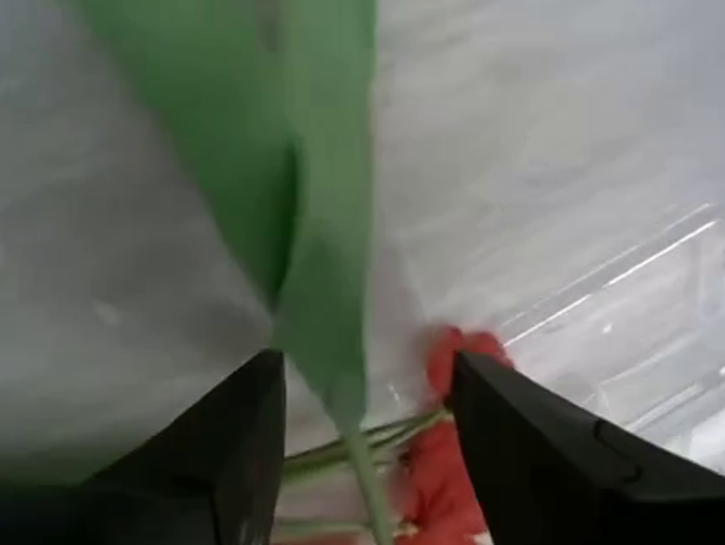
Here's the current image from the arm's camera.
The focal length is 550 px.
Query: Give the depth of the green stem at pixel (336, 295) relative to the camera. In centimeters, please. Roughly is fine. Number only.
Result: 11
